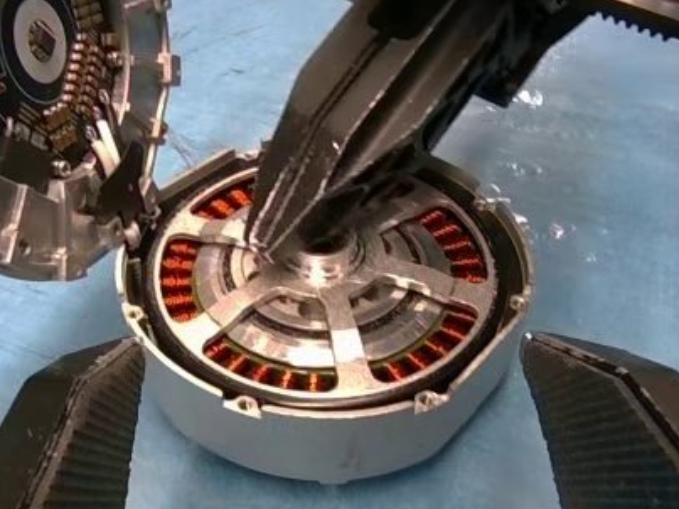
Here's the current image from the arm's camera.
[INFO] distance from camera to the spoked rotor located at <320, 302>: 0.146 meters
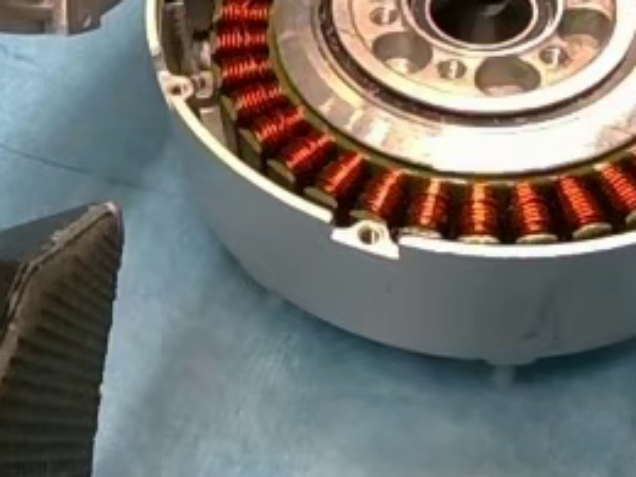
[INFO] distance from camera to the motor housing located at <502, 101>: 0.125 meters
